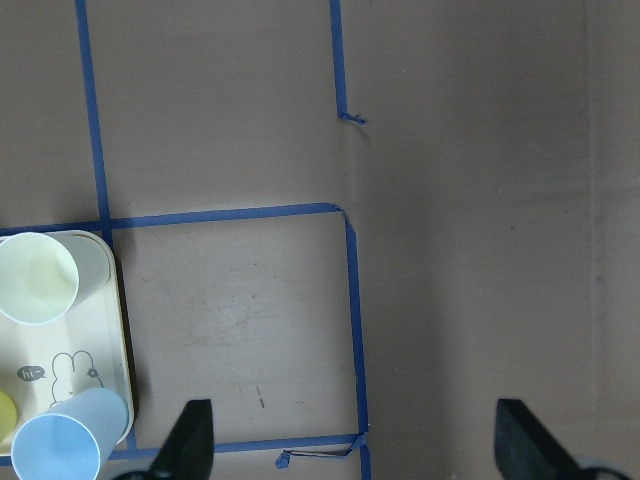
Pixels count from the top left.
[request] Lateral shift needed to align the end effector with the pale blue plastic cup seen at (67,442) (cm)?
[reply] left by 26.0 centimeters
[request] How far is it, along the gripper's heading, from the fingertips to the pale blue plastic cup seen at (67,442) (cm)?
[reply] 27.1 centimeters
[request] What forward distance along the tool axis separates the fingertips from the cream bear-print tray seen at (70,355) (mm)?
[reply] 302 millimeters
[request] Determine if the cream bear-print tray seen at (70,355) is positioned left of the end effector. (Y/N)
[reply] Y
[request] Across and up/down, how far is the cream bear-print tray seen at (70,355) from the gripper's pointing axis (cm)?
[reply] left by 26.9 centimeters / down by 9.0 centimeters
